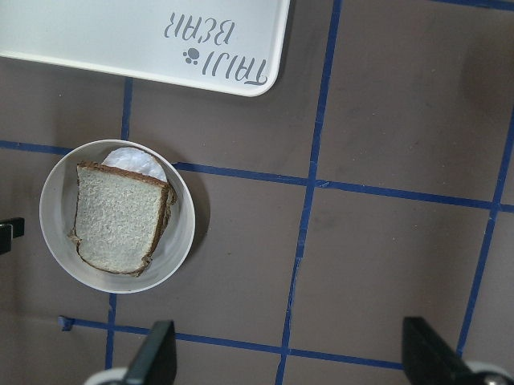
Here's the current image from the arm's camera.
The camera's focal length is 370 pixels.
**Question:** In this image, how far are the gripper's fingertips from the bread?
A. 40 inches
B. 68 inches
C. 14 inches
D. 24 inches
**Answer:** C

